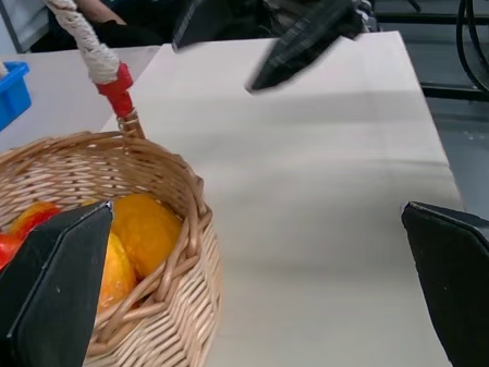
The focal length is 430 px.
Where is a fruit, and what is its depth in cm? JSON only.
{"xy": [147, 227], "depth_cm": 29.6}
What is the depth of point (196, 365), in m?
0.273
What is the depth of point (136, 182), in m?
0.340
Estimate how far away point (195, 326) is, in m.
0.261
